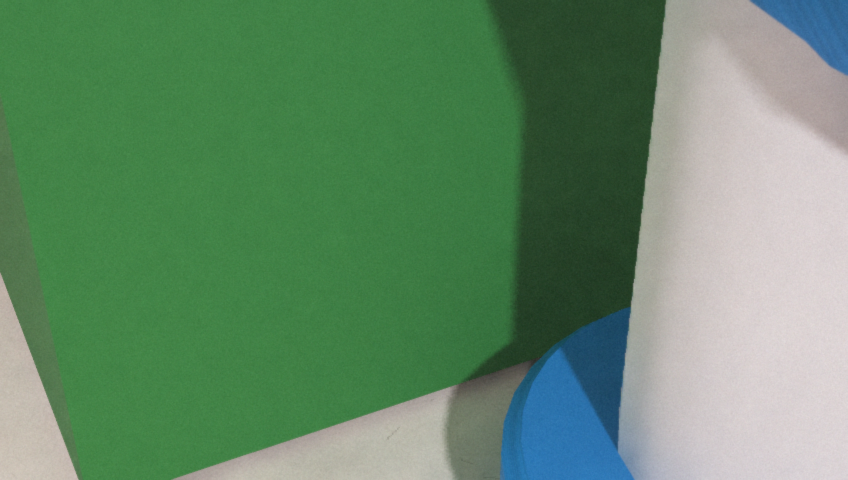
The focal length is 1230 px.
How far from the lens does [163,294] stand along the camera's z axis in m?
0.265

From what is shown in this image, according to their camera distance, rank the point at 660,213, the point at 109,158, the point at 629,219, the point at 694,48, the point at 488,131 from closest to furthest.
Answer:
1. the point at 694,48
2. the point at 660,213
3. the point at 109,158
4. the point at 488,131
5. the point at 629,219

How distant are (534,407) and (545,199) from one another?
0.059 metres

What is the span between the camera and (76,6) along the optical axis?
22.4cm

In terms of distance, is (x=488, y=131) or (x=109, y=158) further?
(x=488, y=131)

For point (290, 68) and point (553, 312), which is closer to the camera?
point (290, 68)

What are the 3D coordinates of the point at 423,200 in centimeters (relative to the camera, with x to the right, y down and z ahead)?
(0.0, -0.9, 28.4)

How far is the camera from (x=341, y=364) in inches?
11.75

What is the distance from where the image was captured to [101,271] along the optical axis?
25.5cm

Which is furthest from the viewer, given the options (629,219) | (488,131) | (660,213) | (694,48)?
(629,219)

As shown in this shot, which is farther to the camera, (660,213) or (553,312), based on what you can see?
(553,312)

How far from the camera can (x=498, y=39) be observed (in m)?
0.271

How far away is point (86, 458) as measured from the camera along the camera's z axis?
277 mm

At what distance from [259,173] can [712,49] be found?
108mm

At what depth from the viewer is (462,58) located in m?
0.269

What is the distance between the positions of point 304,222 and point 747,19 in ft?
0.395

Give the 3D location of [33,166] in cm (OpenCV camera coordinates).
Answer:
(-7.5, -1.4, 23.6)

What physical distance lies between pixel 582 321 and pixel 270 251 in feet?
0.323

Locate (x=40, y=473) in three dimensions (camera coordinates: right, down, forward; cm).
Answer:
(-9.3, 5.6, 29.8)

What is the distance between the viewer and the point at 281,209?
26.7 cm

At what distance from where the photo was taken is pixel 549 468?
0.250 metres

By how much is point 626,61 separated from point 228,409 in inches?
4.90
